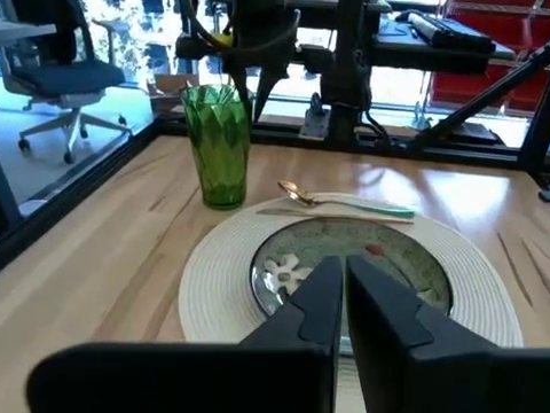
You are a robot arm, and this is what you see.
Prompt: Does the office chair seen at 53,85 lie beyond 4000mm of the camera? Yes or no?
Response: No

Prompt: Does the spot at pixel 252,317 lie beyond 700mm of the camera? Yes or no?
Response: No

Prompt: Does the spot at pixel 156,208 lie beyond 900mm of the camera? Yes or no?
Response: No

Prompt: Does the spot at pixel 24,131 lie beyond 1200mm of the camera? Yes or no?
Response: Yes

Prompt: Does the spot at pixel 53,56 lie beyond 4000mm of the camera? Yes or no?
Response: No

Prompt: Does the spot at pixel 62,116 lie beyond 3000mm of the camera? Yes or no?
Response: No

